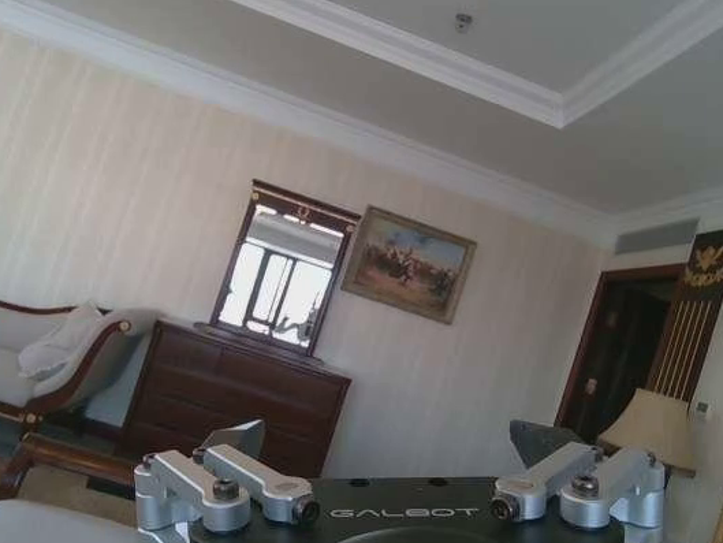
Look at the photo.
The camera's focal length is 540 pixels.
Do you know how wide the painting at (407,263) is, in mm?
Around 810 millimetres

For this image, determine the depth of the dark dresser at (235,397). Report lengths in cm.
Around 309.9 centimetres

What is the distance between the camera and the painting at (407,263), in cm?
Around 370.9 centimetres

